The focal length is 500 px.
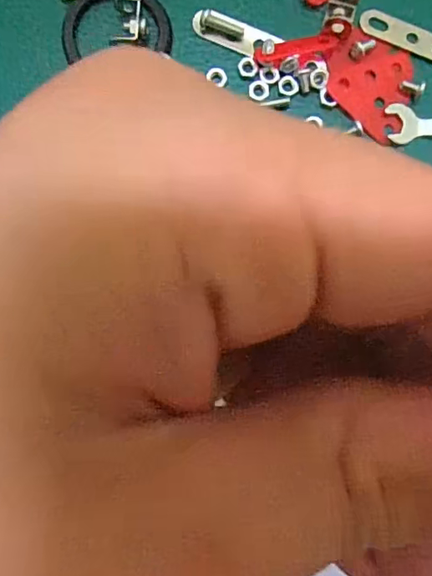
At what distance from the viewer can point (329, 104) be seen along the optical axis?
0.559 ft

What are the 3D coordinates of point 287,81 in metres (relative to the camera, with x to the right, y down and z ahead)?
(0.025, -0.072, 0.171)

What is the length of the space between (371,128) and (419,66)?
0.029 meters

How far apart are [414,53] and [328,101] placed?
36mm

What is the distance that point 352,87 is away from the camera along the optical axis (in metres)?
0.170

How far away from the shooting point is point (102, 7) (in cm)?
17.0

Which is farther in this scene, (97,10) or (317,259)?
(97,10)

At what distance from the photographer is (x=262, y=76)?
0.170 m

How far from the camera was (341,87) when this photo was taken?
17.0 centimetres

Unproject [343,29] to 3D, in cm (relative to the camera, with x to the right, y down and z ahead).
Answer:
(4.4, -8.9, 16.8)

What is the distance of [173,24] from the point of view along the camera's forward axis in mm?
172

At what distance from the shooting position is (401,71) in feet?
0.560

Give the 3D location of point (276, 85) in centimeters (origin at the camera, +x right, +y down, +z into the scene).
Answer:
(2.1, -7.1, 17.1)

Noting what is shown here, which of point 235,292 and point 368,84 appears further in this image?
point 368,84

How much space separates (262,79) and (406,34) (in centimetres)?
5.4

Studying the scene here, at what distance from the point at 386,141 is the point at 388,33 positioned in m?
0.039

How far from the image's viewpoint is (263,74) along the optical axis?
17.0cm

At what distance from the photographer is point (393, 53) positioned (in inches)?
6.74

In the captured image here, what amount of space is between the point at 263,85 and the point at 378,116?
0.042 meters

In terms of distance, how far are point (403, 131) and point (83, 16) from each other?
118mm

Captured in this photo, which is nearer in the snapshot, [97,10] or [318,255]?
[318,255]
